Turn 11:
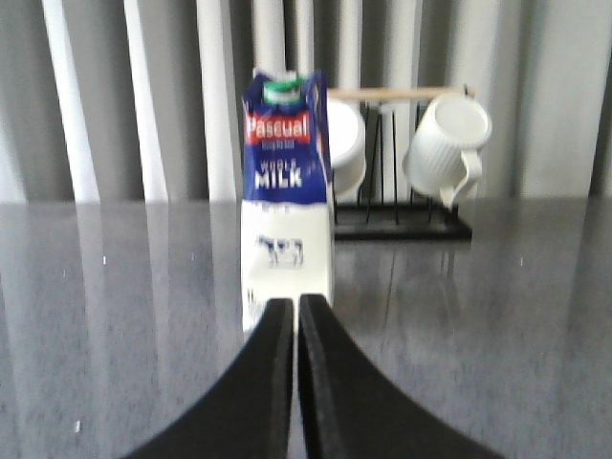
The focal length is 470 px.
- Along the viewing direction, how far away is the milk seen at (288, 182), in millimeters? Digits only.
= 351
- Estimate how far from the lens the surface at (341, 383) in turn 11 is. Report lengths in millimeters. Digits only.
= 74
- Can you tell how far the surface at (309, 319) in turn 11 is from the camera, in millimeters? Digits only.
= 101
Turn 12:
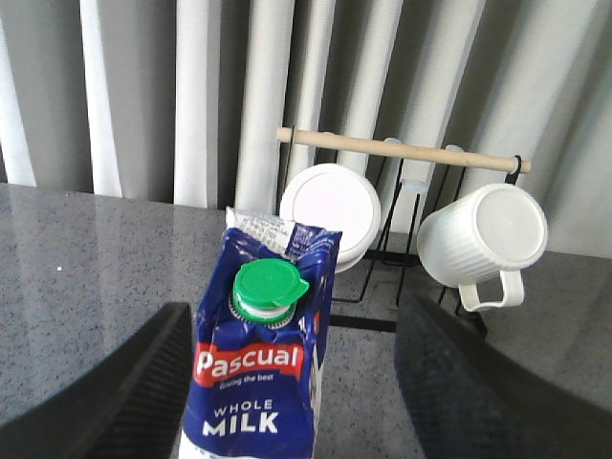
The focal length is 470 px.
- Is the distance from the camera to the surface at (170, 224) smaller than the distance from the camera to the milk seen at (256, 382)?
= No.
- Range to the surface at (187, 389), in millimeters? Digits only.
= 108
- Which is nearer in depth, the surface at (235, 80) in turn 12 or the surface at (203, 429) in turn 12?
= surface at (203, 429) in turn 12
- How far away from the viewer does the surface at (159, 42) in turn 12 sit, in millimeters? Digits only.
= 564
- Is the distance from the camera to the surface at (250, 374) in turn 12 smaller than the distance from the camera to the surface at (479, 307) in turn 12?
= Yes.
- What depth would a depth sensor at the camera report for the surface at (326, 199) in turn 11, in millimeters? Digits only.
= 356
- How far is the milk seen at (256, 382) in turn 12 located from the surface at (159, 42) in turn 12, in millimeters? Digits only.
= 474
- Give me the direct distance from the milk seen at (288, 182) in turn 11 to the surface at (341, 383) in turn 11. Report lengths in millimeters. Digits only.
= 281
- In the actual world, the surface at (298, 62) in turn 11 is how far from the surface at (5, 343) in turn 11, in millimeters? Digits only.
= 500
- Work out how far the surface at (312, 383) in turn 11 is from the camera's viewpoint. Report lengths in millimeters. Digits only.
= 81
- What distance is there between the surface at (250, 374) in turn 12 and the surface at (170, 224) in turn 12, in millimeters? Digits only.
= 420
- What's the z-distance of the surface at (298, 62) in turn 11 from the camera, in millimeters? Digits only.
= 686
